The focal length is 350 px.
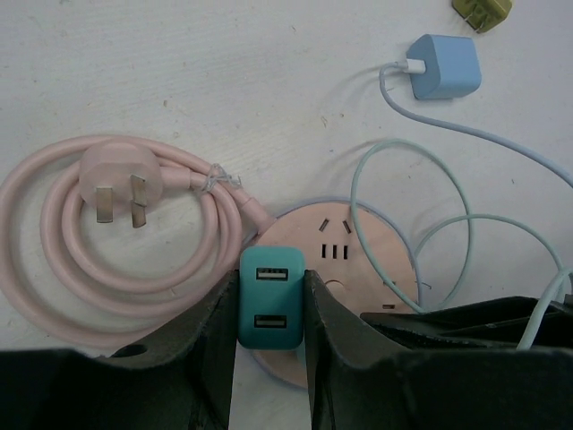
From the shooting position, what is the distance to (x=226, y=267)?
195 millimetres

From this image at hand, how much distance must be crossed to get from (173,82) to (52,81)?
59 millimetres

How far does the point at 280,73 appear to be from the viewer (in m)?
0.225

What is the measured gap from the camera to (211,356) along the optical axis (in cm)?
8.1

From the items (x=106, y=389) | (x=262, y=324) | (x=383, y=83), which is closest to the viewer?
(x=106, y=389)

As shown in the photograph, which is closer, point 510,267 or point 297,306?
point 297,306

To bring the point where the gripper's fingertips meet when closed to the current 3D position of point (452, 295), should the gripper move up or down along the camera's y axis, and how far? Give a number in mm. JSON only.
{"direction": "down", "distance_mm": 34}

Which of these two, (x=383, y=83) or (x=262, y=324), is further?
(x=383, y=83)

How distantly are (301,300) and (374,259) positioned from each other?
68 mm

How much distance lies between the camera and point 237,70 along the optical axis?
8.43 inches

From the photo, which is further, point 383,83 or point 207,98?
point 383,83

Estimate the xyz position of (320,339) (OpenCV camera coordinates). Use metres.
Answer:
(0.007, 0.029, 0.083)

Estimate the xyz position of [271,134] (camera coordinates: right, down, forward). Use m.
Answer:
(-0.013, -0.052, 0.219)

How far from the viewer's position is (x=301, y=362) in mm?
187

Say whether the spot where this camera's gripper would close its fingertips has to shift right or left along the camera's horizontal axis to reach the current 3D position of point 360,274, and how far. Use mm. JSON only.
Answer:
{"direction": "right", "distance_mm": 45}

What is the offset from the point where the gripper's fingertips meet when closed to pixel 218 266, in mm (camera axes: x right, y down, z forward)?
(-33, 3, 46)

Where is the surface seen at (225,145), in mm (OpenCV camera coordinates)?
(-40, -43, 208)

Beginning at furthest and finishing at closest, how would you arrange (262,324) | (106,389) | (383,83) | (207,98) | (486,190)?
(486,190)
(383,83)
(207,98)
(262,324)
(106,389)

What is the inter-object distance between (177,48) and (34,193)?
110 mm

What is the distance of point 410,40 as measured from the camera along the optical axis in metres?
0.268

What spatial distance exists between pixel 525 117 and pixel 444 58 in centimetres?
12.2

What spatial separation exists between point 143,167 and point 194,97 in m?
0.062

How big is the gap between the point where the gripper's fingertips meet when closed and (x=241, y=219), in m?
0.066

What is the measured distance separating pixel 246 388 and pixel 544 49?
15.49 inches

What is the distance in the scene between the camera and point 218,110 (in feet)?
0.682

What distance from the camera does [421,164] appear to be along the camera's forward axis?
0.262m

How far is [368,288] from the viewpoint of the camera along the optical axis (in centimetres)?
18.9
